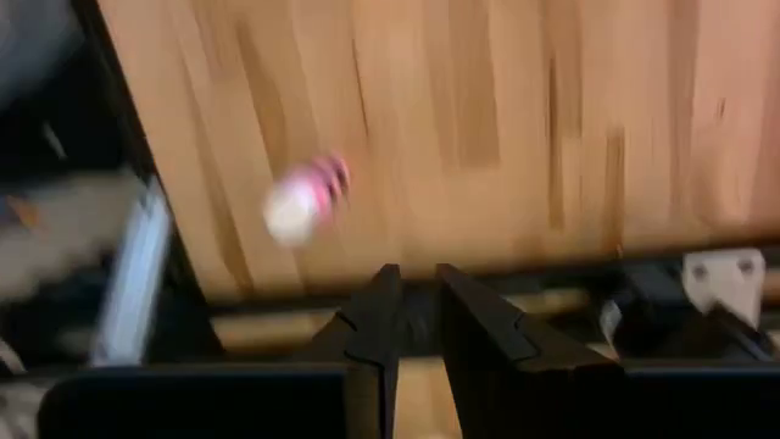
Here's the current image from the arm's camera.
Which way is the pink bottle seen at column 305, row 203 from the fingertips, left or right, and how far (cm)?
left 5.7
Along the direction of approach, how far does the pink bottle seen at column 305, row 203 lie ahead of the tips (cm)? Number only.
11.5
